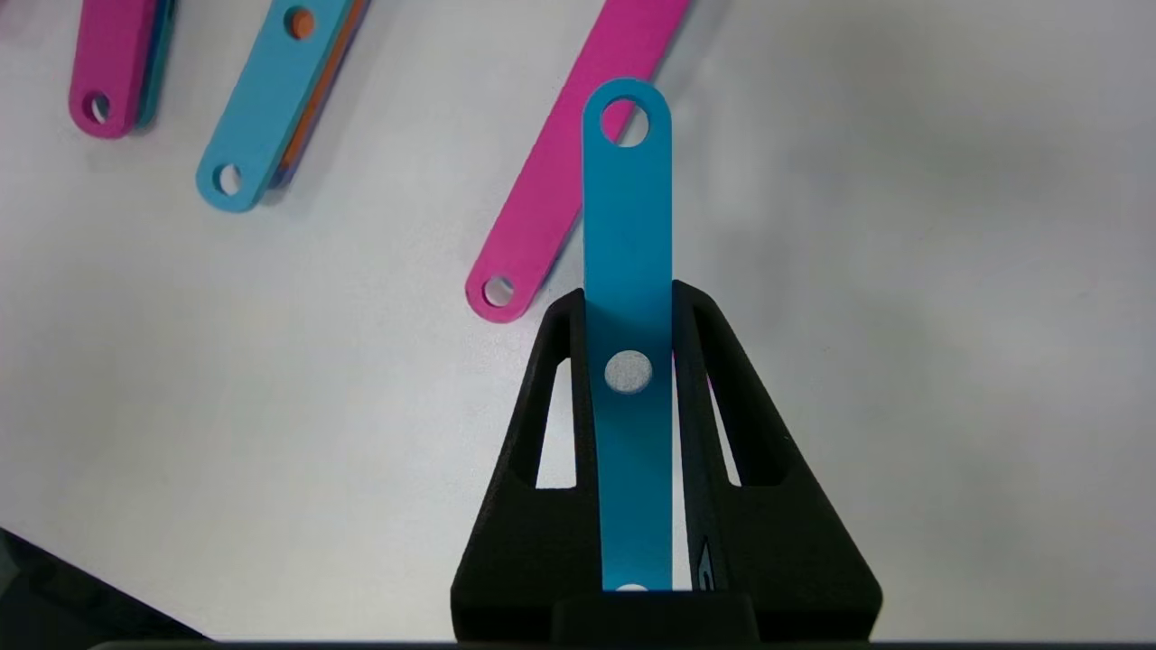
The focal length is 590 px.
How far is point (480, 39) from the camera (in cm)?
17.4
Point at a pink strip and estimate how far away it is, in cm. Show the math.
Position in the image: (114, 37)
Edges: (74, 61), (144, 71)
Span in pixels = √((144 - 74)² + (71 - 61)²) = 71 px
True span ≈ 2.1 cm
Depth = focal length · true span / span in pixels = 590 · 2.1 / 71 = 17.5 cm
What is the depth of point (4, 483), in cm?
21.1
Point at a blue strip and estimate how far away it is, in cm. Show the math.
Position in the image: (286, 60)
Edges: (237, 82), (303, 112)
Span in pixels = √((303 - 237)² + (112 - 82)²) = 72 px
True span ≈ 2.1 cm
Depth = focal length · true span / span in pixels = 590 · 2.1 / 72 = 17.2 cm
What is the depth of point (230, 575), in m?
0.206
